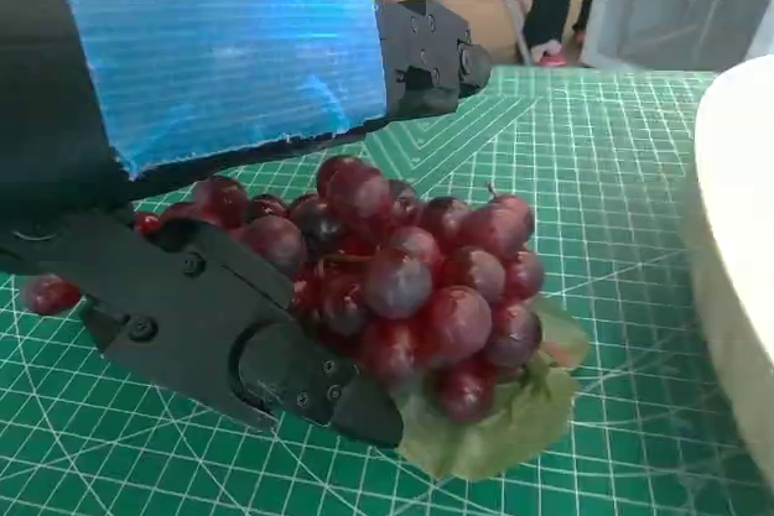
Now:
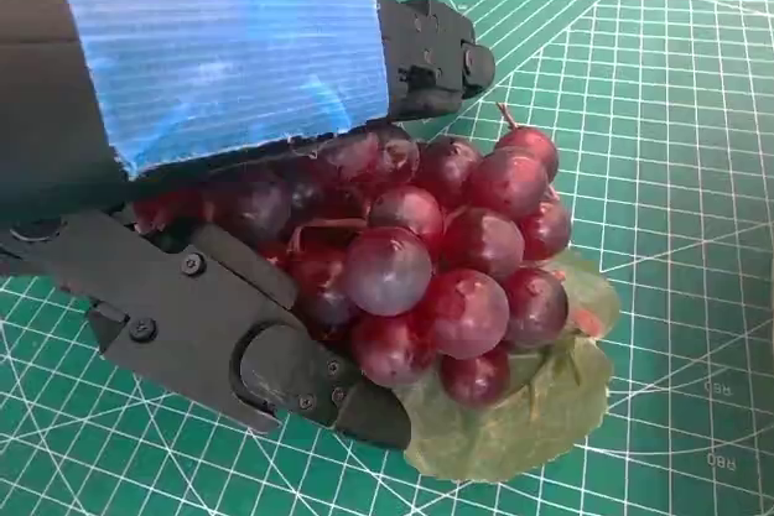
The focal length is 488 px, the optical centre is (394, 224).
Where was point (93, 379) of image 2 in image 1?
[122, 406]
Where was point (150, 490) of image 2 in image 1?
[183, 497]
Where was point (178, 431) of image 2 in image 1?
[208, 443]
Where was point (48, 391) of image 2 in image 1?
[76, 421]
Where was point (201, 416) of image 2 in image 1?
[228, 429]
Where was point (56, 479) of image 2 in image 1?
[87, 497]
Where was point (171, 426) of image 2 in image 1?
[201, 440]
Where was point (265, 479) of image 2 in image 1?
[294, 476]
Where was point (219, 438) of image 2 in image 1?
[248, 447]
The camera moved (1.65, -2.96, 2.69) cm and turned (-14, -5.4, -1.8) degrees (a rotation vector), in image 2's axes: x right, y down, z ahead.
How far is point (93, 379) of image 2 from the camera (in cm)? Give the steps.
Match in image 1: (122, 406)
Lens distortion: small
Corrected for the turn = (122, 406) rotated by (14, 5.4, 1.8) degrees = (189, 267)
Disparity in y = 267 - 379 = -112 px
Pixels from centre = 267 - 224 = 43 px
Depth = (focal length * move down - pixels from centre * move ahead) / disparity = (488 * (-2.96) - 43 * 2.69) / (-112) = (-1444.48 - 115.67) / (-112) = -1560.15 / (-112) = 13.9 cm
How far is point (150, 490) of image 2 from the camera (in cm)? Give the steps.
Match in image 1: (183, 497)
Lens distortion: small
Corrected for the turn = (183, 497) rotated by (14, 5.4, 1.8) degrees = (247, 346)
Disparity in y = 346 - 490 = -144 px
Pixels from centre = 346 - 224 = 122 px
Depth = (focal length * move down - pixels from centre * move ahead) / disparity = (488 * (-2.96) - 122 * 2.69) / (-144) = (-1444.48 - 328.18) / (-144) = -1772.66 / (-144) = 12.3 cm
